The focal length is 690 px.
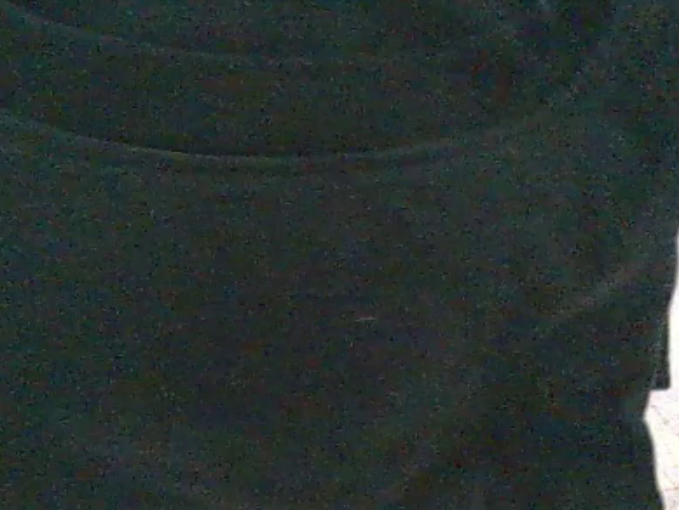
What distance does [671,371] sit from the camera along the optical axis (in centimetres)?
20.2

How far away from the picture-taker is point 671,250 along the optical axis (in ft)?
0.563

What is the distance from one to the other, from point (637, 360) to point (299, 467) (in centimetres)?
8.7

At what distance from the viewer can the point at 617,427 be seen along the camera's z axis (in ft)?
0.552

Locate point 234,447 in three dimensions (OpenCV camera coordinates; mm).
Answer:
(-24, 45, 156)

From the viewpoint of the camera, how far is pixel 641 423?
170 millimetres

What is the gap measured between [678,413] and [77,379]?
167 mm

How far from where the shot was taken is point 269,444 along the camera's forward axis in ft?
0.515

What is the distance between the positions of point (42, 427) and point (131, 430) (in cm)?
2.1

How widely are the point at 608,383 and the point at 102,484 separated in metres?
0.125

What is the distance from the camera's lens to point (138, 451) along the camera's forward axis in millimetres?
155

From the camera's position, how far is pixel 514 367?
164mm

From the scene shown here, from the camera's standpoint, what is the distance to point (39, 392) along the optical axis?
0.153 meters

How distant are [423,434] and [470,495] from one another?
2.0 cm

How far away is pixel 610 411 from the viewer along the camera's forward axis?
168 mm

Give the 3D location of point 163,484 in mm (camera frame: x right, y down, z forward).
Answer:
(-42, 54, 157)

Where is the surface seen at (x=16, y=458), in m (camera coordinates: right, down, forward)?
(-0.076, 0.048, 0.155)

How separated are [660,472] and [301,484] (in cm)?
11.1
